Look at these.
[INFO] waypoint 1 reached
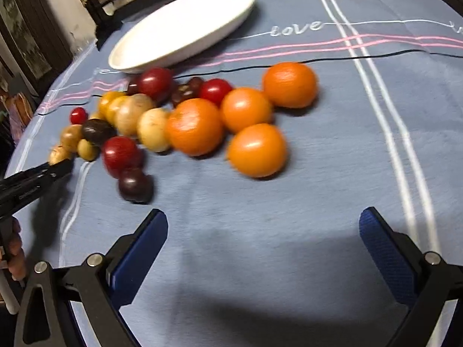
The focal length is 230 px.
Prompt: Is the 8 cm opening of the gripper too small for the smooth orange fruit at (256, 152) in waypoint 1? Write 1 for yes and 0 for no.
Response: 0

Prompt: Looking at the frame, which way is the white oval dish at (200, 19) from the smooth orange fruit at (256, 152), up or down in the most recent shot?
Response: up

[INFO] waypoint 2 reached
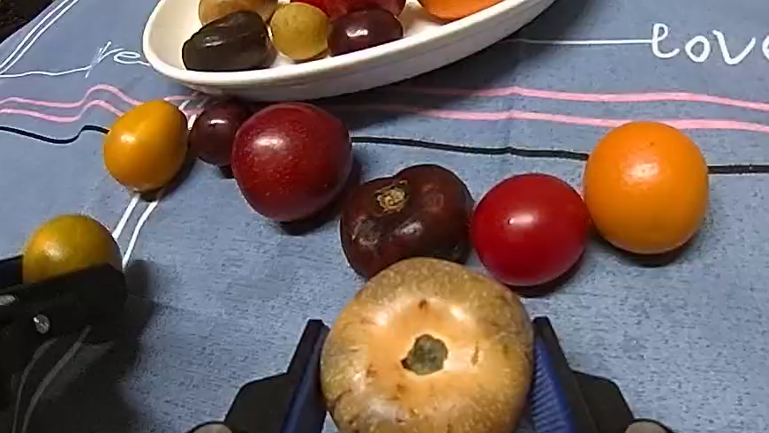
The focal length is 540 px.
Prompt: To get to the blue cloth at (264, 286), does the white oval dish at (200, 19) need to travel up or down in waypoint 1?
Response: down

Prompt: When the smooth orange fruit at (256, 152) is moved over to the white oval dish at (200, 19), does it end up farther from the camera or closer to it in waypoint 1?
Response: farther

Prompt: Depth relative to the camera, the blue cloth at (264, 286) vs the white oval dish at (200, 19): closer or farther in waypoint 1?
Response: closer

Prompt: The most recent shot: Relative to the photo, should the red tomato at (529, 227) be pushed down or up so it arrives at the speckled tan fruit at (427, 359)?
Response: down

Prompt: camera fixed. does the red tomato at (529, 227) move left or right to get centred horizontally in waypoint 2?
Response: left

